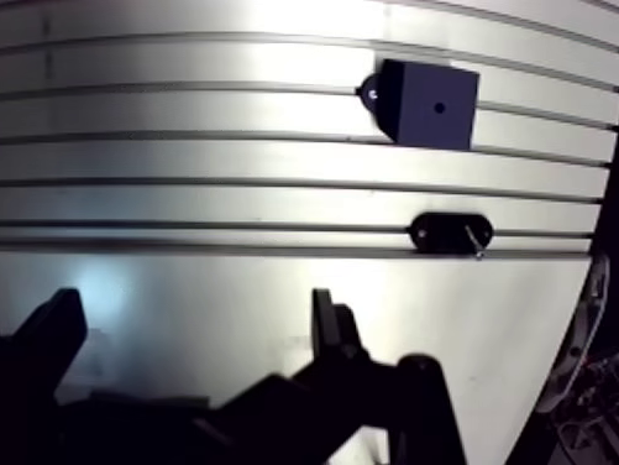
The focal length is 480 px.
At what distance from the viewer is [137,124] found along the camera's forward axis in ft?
1.479

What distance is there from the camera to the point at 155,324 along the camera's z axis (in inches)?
21.04

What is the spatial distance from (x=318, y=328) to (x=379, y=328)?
17.39 inches

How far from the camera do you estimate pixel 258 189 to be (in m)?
0.495

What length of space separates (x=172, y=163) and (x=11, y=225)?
217 mm

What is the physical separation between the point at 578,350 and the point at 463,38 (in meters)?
0.476

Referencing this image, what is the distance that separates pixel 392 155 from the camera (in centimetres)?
49.5

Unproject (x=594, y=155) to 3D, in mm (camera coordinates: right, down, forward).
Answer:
(364, -100, 518)

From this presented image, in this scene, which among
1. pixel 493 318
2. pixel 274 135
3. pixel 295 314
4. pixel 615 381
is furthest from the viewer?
pixel 615 381

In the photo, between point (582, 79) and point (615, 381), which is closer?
point (582, 79)

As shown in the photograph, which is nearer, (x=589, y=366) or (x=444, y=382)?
(x=444, y=382)

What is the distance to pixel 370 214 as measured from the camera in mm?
520

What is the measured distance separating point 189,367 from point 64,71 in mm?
382

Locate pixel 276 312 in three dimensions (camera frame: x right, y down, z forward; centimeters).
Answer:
(-3.9, 9.3, 54.6)

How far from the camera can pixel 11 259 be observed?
0.477 m

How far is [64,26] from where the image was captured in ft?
1.307

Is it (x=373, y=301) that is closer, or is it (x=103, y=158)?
(x=103, y=158)

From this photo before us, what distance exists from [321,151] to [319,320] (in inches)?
14.04

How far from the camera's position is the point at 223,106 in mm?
456

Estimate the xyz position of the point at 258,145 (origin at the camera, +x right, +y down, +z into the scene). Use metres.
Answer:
(-0.051, -0.089, 0.476)

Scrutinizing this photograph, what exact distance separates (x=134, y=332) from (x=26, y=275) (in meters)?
0.150

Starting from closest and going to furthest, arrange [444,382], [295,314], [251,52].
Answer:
[444,382]
[251,52]
[295,314]

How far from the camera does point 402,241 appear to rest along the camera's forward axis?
1.769 ft
